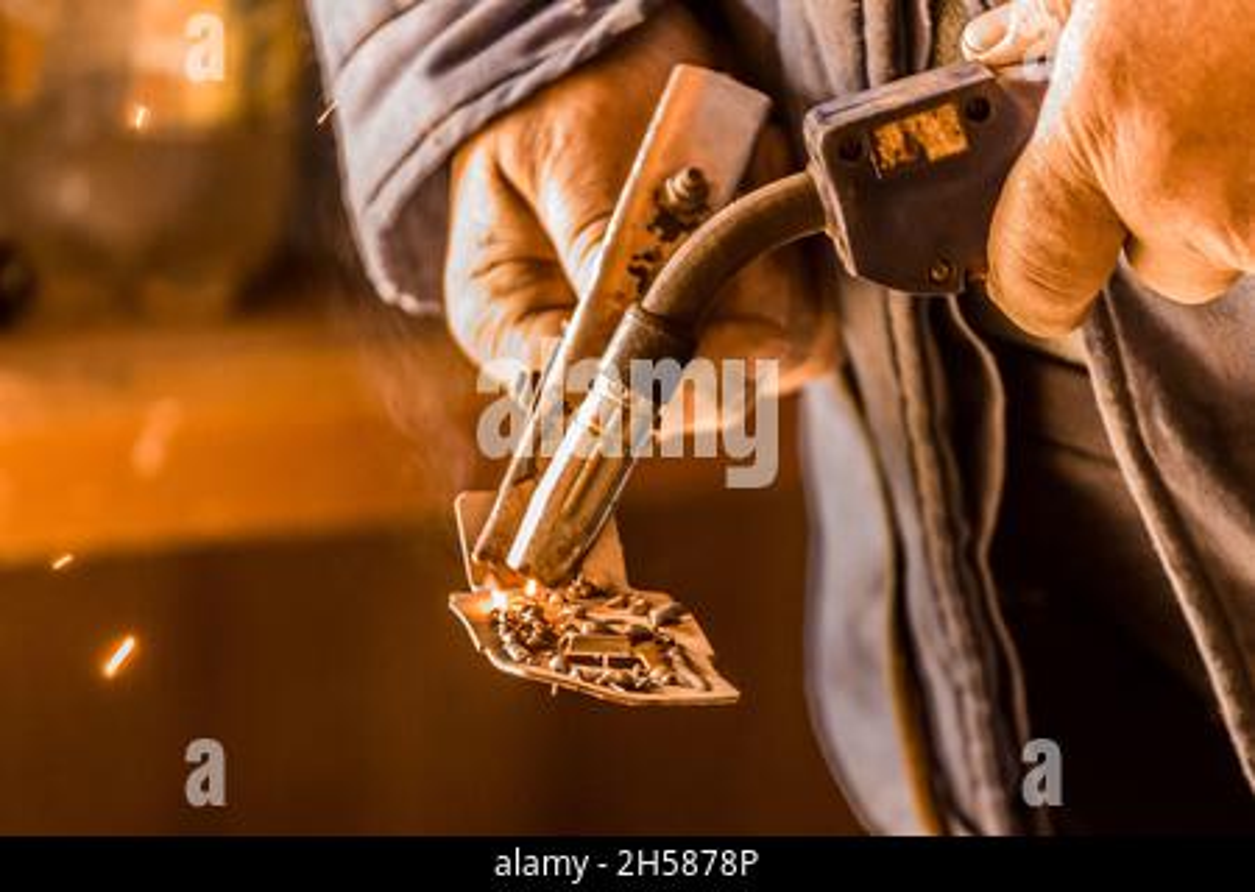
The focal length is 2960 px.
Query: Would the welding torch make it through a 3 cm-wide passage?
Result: No.
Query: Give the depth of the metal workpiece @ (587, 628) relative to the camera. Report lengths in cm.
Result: Approximately 92.1 cm.
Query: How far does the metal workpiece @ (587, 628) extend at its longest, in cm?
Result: Approximately 9.1 cm.
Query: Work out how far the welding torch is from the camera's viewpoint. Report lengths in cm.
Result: Approximately 82.9 cm.
